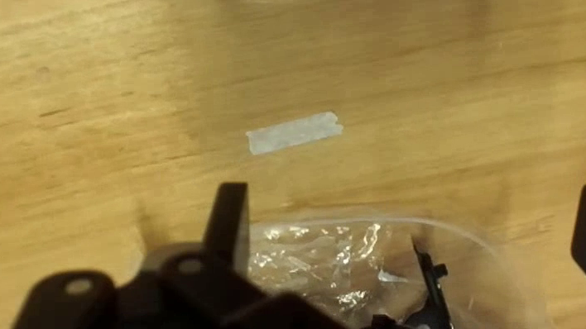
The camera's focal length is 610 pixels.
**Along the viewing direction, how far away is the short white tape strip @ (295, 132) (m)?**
0.264 metres

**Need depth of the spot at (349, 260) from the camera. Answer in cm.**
31.4 centimetres

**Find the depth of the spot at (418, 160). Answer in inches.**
11.0 inches

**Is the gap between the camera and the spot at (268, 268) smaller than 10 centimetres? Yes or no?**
no

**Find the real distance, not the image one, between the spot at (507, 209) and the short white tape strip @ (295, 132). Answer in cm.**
11.9 centimetres

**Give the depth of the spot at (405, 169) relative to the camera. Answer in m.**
0.283 metres

